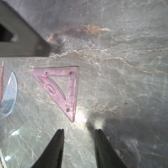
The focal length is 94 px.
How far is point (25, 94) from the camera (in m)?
0.19
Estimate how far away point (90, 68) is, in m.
0.12
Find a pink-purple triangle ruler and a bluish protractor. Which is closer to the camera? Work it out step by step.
Pink-purple triangle ruler: at (68, 87), depth ≈ 13.4 cm
Bluish protractor: at (9, 96), depth ≈ 22.2 cm
Comparison: 13.4 < 22.2
Closer: pink-purple triangle ruler
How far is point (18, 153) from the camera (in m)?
0.19
